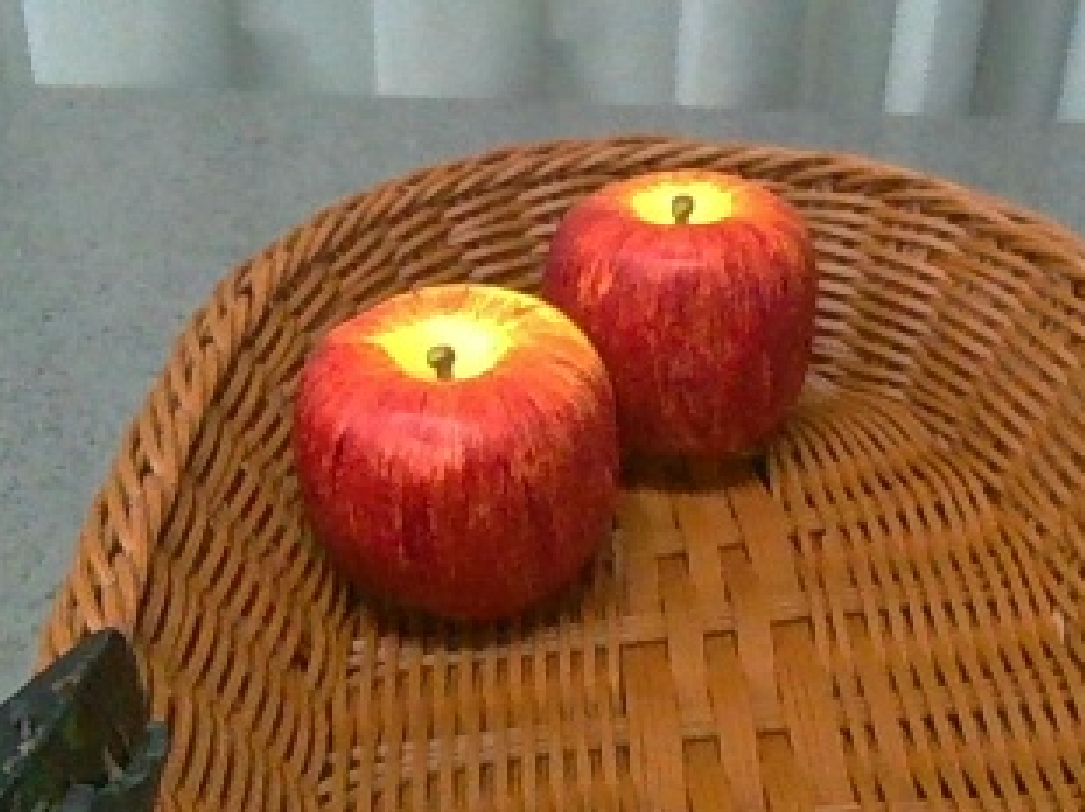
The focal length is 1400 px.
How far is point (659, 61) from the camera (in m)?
0.675
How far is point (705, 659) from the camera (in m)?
0.304
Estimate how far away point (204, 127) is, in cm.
60.8
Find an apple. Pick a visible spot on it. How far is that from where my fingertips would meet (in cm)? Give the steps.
Where the fingertips would meet: pixel (699, 651), depth ≈ 10.2 cm
Apple: pixel (456, 404), depth ≈ 28.1 cm
Ahead = object depth - fingertip depth = 28.1 - 10.2 = 17.9 cm
Right of the fingertips ≈ -3.3 cm
Down from the fingertips ≈ -1.2 cm
Total distance = sqrt(ahead^2 + right^2 + down^2) = sqrt(17.9^2 + (-3.3)^2 + (-1.2)^2) = 18.2 cm
